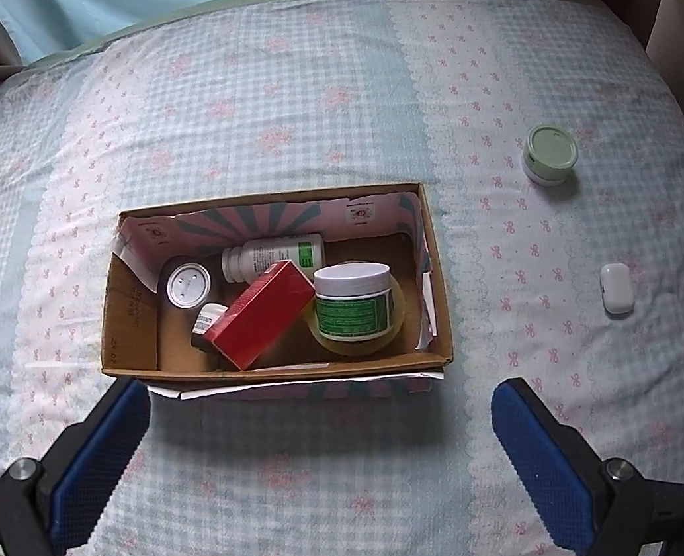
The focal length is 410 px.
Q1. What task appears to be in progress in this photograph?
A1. A gripper appears to be positioned to move items into or out of an open box, although it is not holding anything at present.

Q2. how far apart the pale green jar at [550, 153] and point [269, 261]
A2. About 0.353m apart.

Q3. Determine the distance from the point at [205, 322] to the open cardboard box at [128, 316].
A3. ~0.087m

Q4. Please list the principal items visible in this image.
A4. Cardboard box, bottles, jars, red carton, small white case, patterned fabric, gripper jaws.

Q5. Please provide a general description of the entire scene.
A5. An open cardboard box containing several bottles, jars and a red carton rests on a surface covered with pastel patterned fabric. A small jar with a pale green lid and a small white rounded case lie to the right of the box. Two gripper jaws with blue pads extend into view from the lower corners.

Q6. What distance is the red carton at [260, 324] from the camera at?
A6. Approximately 0.358m.

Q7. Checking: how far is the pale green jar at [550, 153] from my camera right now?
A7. It's about 0.430m away.

